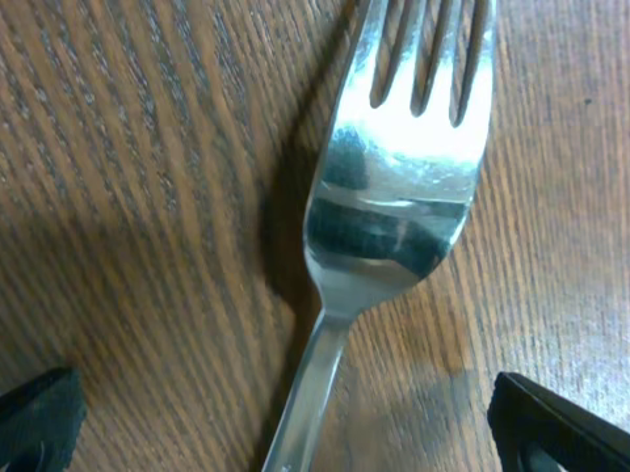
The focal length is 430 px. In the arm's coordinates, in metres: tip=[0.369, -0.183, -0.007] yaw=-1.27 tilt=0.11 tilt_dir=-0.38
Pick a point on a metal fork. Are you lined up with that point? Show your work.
Metal fork: pixel (400, 156)
Where the gripper would land: (281, 390)
Gap right in the picture ≈ 0.019 m
Gap up in the picture ≈ 0.054 m
Picture right, in the arm's axes = (cos(yaw), sin(yaw)) = (cos(-1.27), sin(-1.27)) = (0.296, -0.955)
Picture up, in the arm's axes = (-sin(yaw), cos(yaw)) = (0.955, 0.296)
Move = gap right * picture right + gap up * picture up = 0.019 * (0.296, -0.955) + 0.054 * (0.955, 0.296) = (0.057, -0.002) m
Target = tip + move = (0.369, -0.183) + (0.057, -0.002) = (0.426, -0.185) m
Distance to move = sqrt(0.057^2 + (-0.002)^2) = 0.057 m
Lined up (within 0.02 m)? 0.057 >= 0.02, so no
